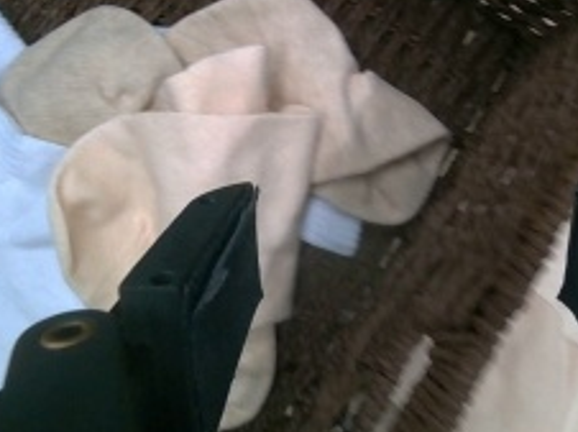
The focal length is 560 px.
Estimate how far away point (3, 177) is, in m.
0.20
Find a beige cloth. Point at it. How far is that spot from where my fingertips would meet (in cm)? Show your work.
Where the fingertips would meet: pixel (411, 218), depth ≈ 11.2 cm
Beige cloth: pixel (267, 116), depth ≈ 19.2 cm
Ahead = object depth - fingertip depth = 19.2 - 11.2 = 8.0 cm
Right of the fingertips ≈ -4.2 cm
Down from the fingertips ≈ -3.1 cm
Total distance = sqrt(ahead^2 + right^2 + down^2) = sqrt(8.0^2 + (-4.2)^2 + (-3.1)^2) = 9.6 cm
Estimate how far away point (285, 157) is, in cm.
20.2
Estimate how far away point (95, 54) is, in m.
0.20
